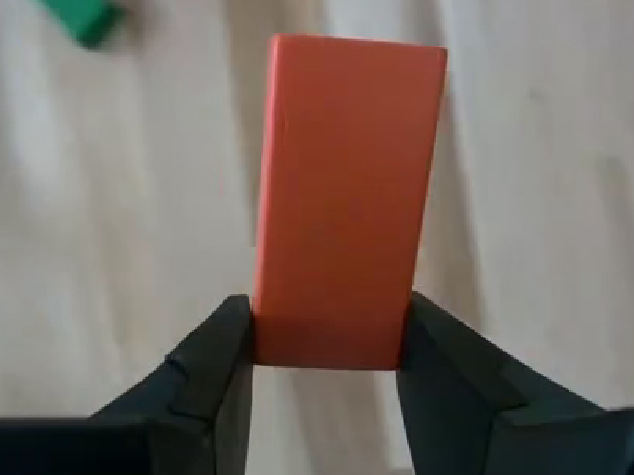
Width-wise, the salmon-pink rectangular block at (x=356, y=88) comes in at 3cm.
The overall length of the salmon-pink rectangular block at (x=356, y=88) works out to 6cm.
